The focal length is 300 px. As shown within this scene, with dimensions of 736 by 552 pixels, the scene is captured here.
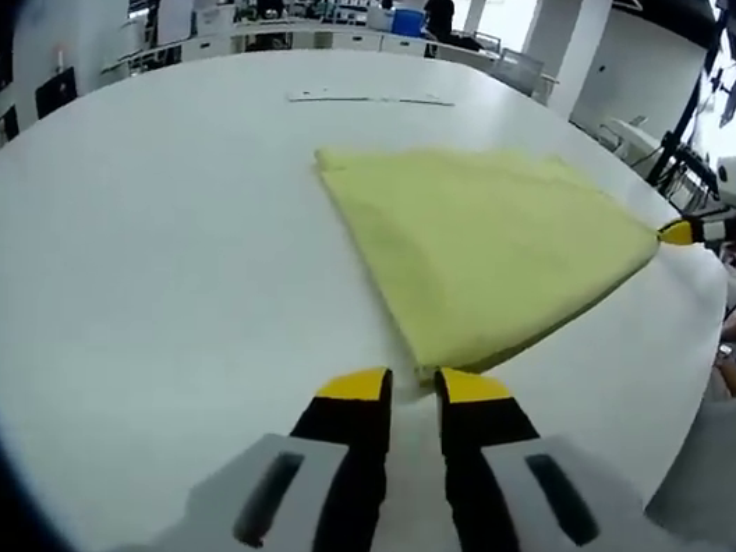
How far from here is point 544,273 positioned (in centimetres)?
19.3

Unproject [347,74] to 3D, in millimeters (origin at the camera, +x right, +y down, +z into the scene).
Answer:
(-57, -417, 514)

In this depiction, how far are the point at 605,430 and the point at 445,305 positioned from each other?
0.447ft

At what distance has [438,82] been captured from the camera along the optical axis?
0.573m

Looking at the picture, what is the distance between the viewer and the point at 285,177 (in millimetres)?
243

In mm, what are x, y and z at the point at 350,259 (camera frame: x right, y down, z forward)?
(-11, -10, 191)

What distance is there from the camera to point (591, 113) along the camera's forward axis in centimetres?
331.2

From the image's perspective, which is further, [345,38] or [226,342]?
[345,38]

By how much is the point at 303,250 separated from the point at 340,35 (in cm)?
232.5

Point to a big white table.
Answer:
[161, 268]

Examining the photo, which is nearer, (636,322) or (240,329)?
(240,329)

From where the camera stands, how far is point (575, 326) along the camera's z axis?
169 mm

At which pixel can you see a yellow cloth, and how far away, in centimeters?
(488, 247), 20.4 centimeters

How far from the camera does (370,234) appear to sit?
0.202 metres

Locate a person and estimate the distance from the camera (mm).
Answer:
(439,10), 2983 mm

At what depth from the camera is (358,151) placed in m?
0.286

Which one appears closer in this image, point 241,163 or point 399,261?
point 399,261

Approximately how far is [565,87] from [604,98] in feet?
3.077

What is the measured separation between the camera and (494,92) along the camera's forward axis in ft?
2.047

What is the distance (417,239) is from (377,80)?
48.3 centimetres
